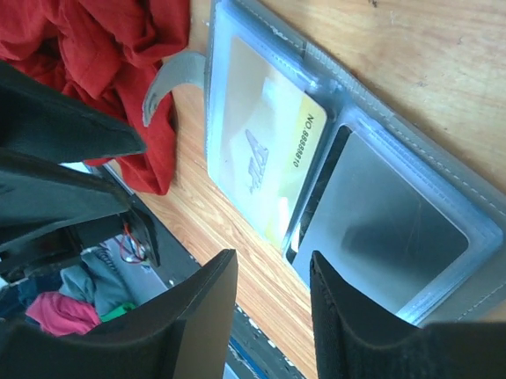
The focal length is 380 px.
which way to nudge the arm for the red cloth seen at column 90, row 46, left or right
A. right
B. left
B
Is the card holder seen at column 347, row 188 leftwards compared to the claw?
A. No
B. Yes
A
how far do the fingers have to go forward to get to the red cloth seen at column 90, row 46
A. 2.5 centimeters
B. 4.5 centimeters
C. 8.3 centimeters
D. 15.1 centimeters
D
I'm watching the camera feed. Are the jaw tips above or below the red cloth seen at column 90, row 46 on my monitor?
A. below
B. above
A
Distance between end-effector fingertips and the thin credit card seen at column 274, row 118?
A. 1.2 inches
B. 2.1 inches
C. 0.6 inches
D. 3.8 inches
B
